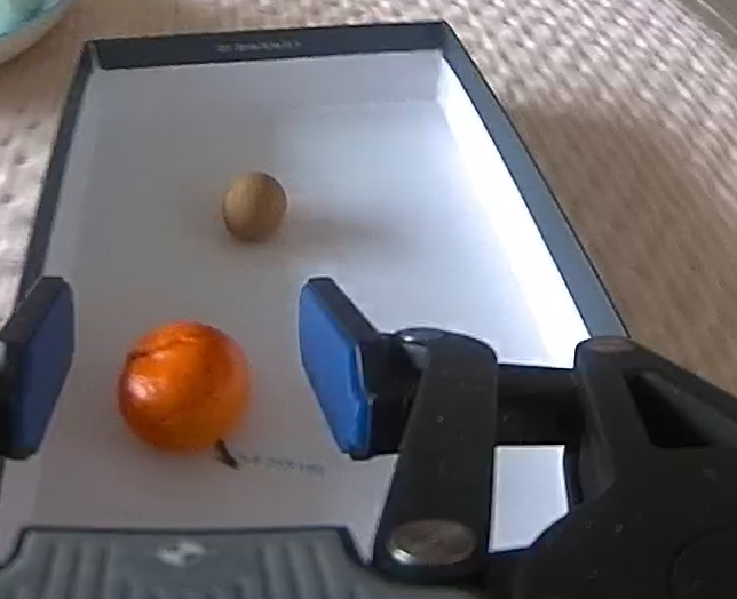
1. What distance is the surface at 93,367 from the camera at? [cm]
27.1
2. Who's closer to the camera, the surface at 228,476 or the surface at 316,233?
surface at 228,476
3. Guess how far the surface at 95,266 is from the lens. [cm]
30.6
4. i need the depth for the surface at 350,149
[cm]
37.5
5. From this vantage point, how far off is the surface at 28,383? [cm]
9.1
